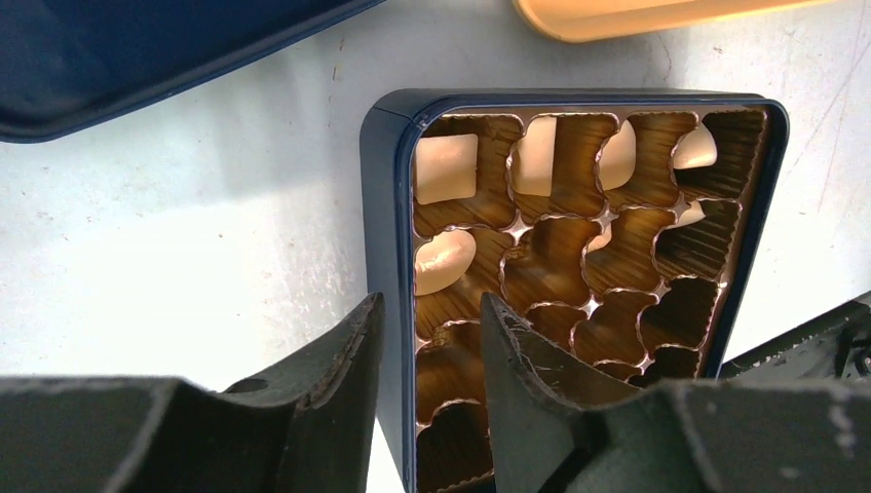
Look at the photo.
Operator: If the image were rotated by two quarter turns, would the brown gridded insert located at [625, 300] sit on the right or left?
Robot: Left.
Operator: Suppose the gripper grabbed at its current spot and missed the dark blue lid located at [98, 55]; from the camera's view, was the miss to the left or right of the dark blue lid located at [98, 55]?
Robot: Right.
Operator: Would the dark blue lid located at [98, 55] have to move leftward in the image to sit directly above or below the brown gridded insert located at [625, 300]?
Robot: No.
